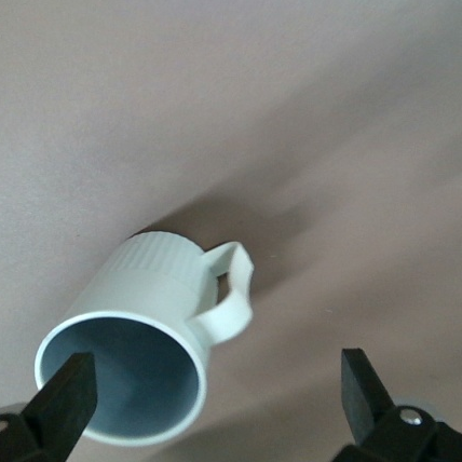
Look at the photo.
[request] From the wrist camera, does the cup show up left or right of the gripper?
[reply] Left
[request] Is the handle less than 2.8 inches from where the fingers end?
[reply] Yes
